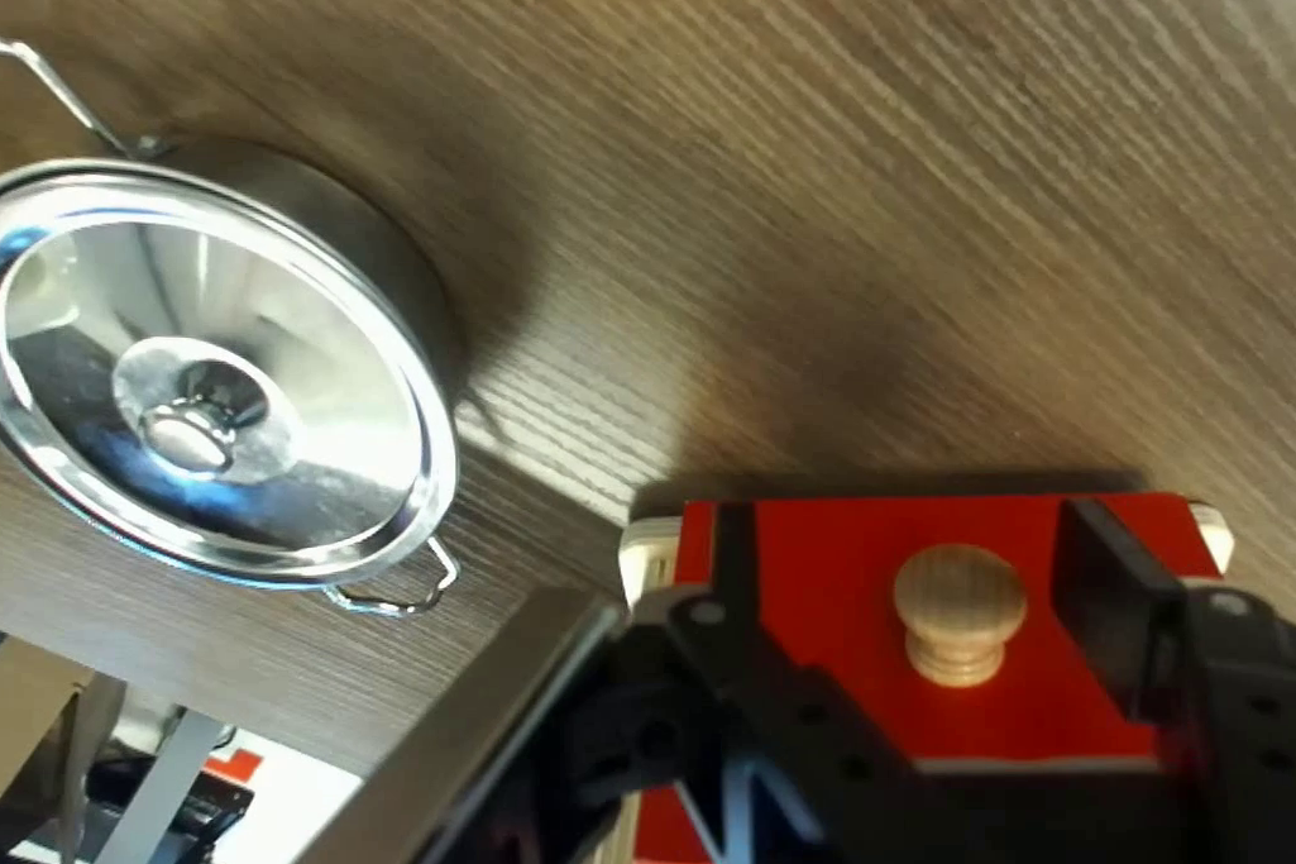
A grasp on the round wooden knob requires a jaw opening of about 0.024 meters.
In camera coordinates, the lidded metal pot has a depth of 0.183 meters.
